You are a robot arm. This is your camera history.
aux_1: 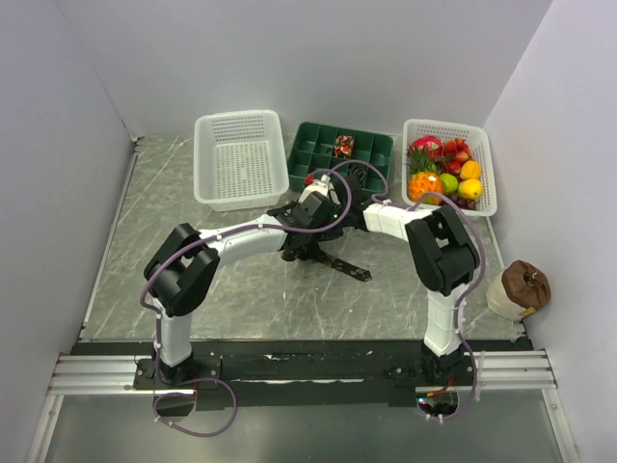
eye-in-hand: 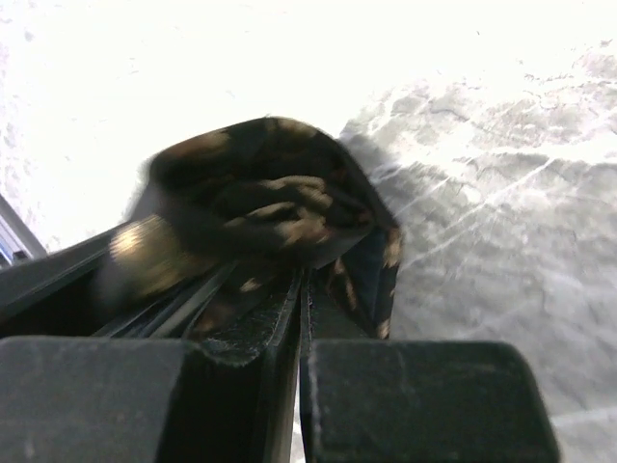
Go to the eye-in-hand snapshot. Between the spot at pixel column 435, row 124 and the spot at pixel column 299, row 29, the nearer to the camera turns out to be the spot at pixel column 435, row 124.
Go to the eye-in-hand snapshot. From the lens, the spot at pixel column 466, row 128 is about 12.5cm away.
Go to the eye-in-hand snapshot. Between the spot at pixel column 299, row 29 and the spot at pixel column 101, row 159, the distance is 20.9cm.
